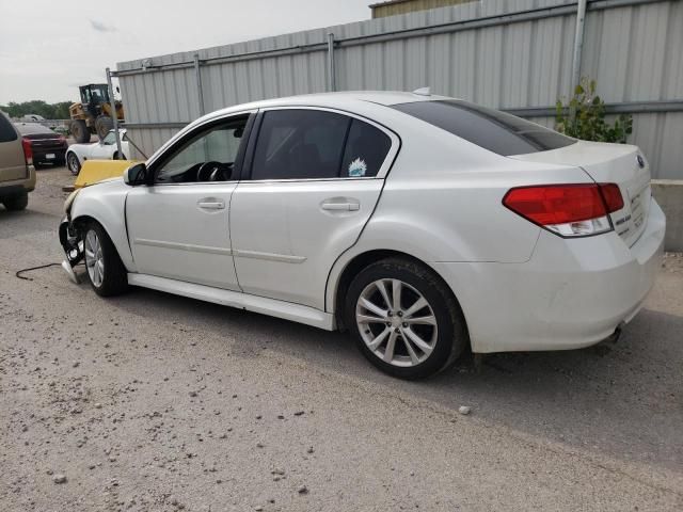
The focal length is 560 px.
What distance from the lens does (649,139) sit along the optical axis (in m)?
6.27

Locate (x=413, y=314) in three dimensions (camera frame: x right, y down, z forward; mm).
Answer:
(409, 330, 3201)

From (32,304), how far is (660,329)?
17.0ft

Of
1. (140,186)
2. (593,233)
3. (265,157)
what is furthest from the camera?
(140,186)

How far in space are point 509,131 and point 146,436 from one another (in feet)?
8.85

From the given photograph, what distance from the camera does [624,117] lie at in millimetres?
6348

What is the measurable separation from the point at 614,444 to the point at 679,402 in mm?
632

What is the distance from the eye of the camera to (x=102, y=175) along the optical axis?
7562mm

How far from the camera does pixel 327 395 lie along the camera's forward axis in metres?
3.27

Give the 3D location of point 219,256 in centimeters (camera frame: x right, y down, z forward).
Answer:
(-88, 0, 405)

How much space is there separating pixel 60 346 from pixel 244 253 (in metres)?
1.59

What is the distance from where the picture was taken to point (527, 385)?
3273 mm

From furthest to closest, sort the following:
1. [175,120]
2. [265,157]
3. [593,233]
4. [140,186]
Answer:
[175,120] → [140,186] → [265,157] → [593,233]

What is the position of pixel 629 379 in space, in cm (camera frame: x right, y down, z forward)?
(168, 72, 330)

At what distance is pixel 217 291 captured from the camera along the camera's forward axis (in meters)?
4.23

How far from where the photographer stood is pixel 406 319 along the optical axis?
3.21m

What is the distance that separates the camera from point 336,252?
336 cm

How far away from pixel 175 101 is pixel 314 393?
9435 mm

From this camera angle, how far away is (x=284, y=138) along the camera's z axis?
149 inches

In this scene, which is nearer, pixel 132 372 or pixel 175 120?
pixel 132 372

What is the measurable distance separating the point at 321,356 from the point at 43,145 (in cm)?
1872

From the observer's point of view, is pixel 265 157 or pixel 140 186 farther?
pixel 140 186

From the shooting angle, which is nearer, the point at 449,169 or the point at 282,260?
the point at 449,169
